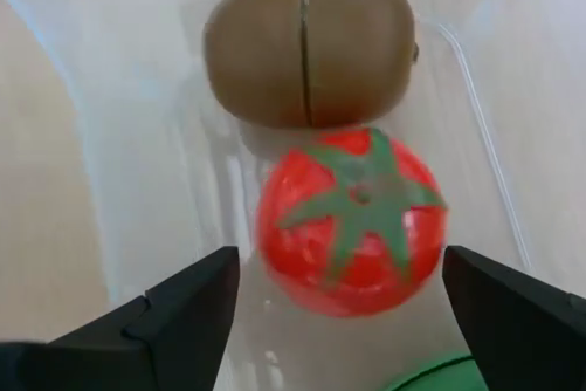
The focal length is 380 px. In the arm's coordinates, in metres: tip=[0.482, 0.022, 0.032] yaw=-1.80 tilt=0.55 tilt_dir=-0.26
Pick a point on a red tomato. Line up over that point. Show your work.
Red tomato: pixel (349, 220)
Going straight down, the gripper lands at: (345, 266)
Error right in the image: about 0.000 m
Error up in the image: about 0.010 m
Image right, in the arm's axes = (cos(yaw), sin(yaw)) = (cos(-1.80), sin(-1.80)) = (-0.227, -0.974)
Image up, in the arm's axes = (-sin(yaw), cos(yaw)) = (0.974, -0.227)
Move = error right * image right + error up * image up = 0.000 * (-0.227, -0.974) + 0.010 * (0.974, -0.227) = (0.010, -0.002) m
Goal = tip + move = (0.482, 0.022) + (0.010, -0.002) = (0.492, 0.020) m
Length of the move = sqrt(0.010^2 + (-0.002)^2) = 0.010 m
Already lined up (within 0.02 m)? 0.010 < 0.02, so yes
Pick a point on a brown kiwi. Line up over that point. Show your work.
Brown kiwi: pixel (310, 50)
Going straight down, the gripper lands at: (345, 266)
Error right in the image: about -0.010 m
Error up in the image: about 0.056 m
Image right, in the arm's axes = (cos(yaw), sin(yaw)) = (cos(-1.80), sin(-1.80)) = (-0.227, -0.974)
Image up, in the arm's axes = (-sin(yaw), cos(yaw)) = (0.974, -0.227)
Move = error right * image right + error up * image up = -0.010 * (-0.227, -0.974) + 0.056 * (0.974, -0.227) = (0.057, -0.003) m
Goal = tip + move = (0.482, 0.022) + (0.057, -0.003) = (0.539, 0.019) m
Length of the move = sqrt(0.057^2 + (-0.003)^2) = 0.057 m
Already lined up (within 0.02 m)? 0.057 >= 0.02, so no
